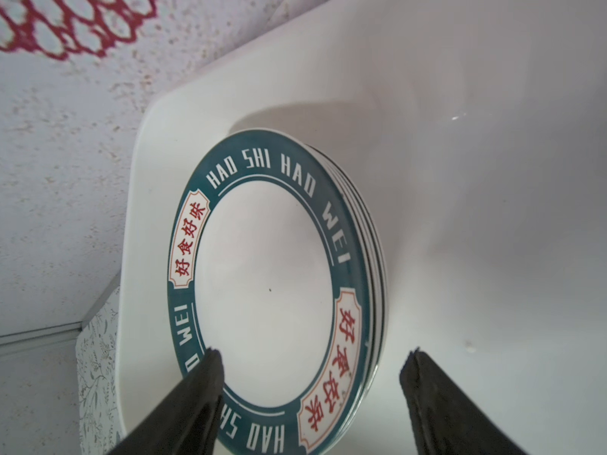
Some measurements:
distance from camera to the spot at <419, 266>?
13.5 cm

Could you work out the distance between the spot at <542, 85> and the spot at <422, 219>?
7.1 cm

How far is the spot at <542, 85> from me, looking through this camera?
9.8 cm

